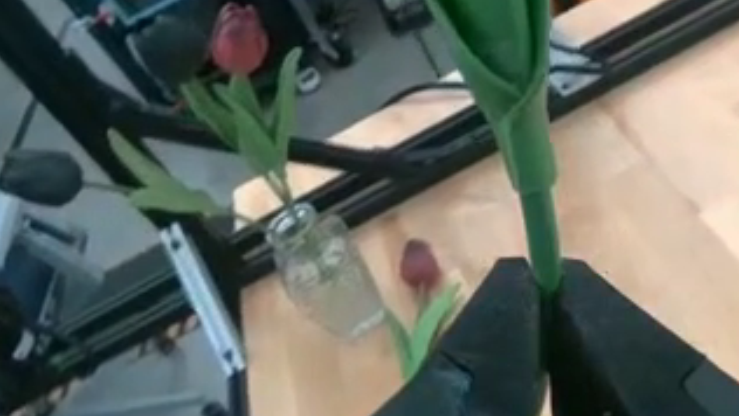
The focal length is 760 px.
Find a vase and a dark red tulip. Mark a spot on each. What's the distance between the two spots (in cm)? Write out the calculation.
Vase: at (316, 255), depth ≈ 63.1 cm
Dark red tulip: at (237, 38), depth ≈ 46.4 cm
Difference across the image ≈ 15.6 cm
Depth difference = 63.1 − 46.4 = 16.7 cm
Total distance = √(difference across the image² + depth difference²) = √(15.6² + 16.7²) = 22.9 cm
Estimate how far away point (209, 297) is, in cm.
72.0
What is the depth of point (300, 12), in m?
2.902
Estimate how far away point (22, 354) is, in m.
0.772
